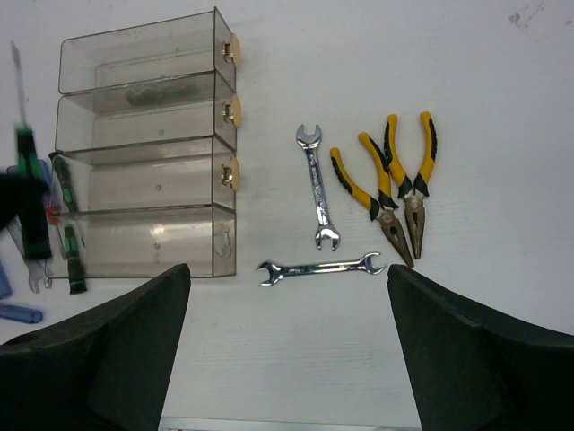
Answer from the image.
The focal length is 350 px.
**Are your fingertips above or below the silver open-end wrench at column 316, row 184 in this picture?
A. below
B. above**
A.

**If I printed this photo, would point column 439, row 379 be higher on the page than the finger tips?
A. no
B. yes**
A.

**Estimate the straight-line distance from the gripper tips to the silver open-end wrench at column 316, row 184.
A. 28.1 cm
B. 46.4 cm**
A.

